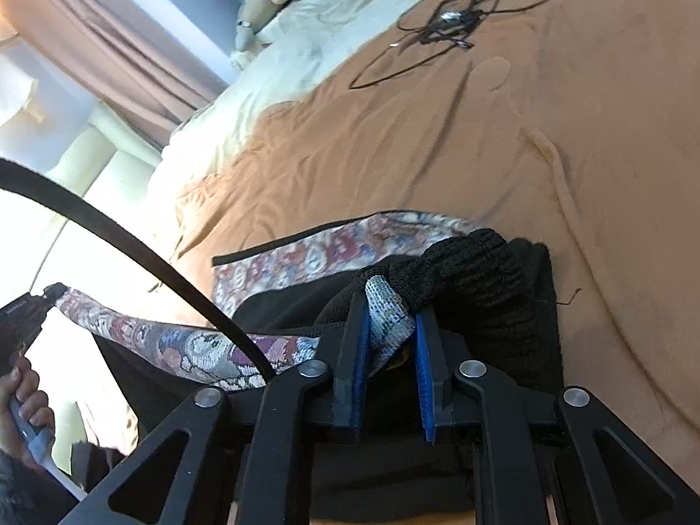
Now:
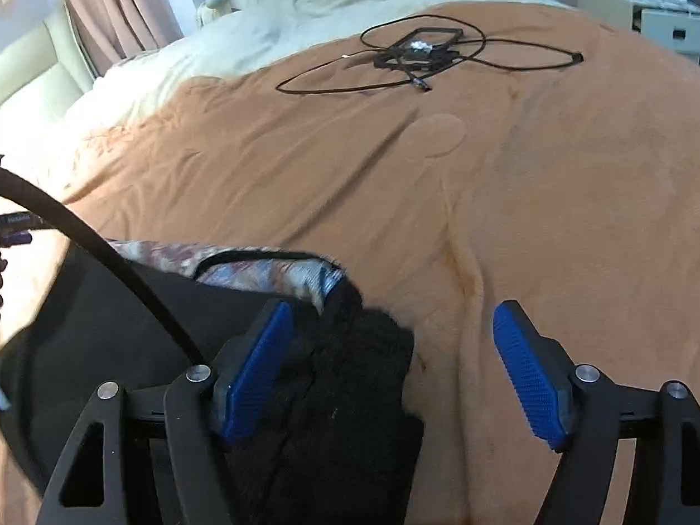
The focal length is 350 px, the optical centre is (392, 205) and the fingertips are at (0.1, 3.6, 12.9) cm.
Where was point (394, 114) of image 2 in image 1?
[456, 71]
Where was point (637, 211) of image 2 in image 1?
[645, 76]
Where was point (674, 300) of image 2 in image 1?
[689, 124]
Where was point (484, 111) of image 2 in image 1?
[517, 45]
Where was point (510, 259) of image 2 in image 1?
[569, 130]
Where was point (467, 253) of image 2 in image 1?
[540, 135]
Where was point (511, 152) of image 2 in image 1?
[545, 65]
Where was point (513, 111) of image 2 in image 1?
[537, 37]
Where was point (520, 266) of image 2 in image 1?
[578, 133]
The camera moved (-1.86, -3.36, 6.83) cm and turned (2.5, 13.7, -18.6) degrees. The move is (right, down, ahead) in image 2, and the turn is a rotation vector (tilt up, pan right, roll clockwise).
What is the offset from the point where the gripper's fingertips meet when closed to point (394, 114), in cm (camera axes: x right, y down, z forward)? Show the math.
Same point in image 1: (456, 71)
Lens distortion: too large to triangulate
Depth by eye ≈ 32.0 cm
Right of the camera ≈ 0.2 cm
Down from the camera ≈ -8.5 cm
Offset = (right, down, depth) - fingertips = (0.2, -8.5, 32.0) - (0.1, 3.6, 12.9) = (0.1, -12.1, 19.1) cm
Would the fingertips close on that exact spot? no
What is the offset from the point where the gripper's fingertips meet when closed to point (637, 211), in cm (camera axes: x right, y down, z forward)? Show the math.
Same point in image 1: (645, 76)
Lens distortion: too large to triangulate
Depth by eye ≈ 17.8 cm
Right of the camera ≈ 15.2 cm
Down from the camera ≈ 0.4 cm
Offset = (right, down, depth) - fingertips = (15.2, 0.4, 17.8) - (0.1, 3.6, 12.9) = (15.1, -3.2, 4.9) cm
Would the fingertips close on that exact spot? no
